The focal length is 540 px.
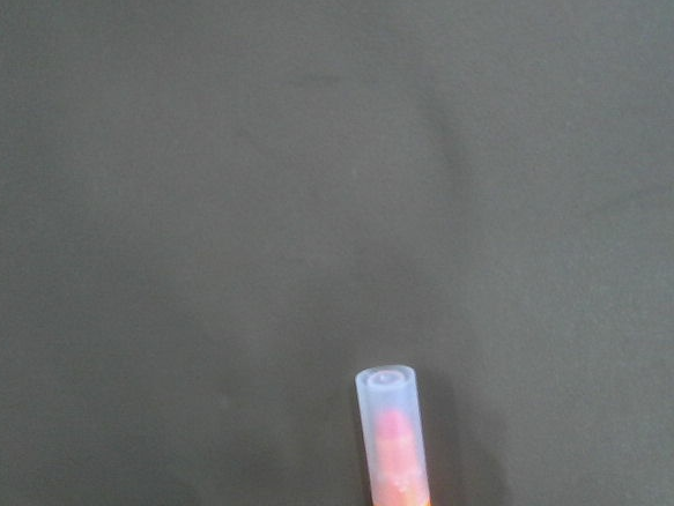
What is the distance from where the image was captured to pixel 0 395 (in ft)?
0.484

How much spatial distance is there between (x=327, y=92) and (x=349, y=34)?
0.59 inches

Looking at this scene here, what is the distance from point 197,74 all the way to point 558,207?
0.098 m

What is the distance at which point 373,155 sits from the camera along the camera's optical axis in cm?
13.8

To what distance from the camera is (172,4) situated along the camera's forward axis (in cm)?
13.2

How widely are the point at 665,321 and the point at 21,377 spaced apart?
6.92 inches

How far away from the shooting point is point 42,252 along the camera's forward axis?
14.1cm

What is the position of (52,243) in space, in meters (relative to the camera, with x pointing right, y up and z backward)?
(-0.074, 0.003, -0.141)

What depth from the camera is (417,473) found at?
0.456 feet

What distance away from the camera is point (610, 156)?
0.138 m

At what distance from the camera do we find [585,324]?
14.5 centimetres

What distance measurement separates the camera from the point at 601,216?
0.140 m

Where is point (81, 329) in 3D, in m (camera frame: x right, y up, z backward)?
(-0.069, -0.021, -0.145)

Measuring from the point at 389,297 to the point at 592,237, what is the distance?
56 millimetres

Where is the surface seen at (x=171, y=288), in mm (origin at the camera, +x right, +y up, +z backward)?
(-44, -9, -143)

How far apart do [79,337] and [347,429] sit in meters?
0.077

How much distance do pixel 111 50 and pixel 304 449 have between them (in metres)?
0.116

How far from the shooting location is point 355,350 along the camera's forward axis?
0.478 feet
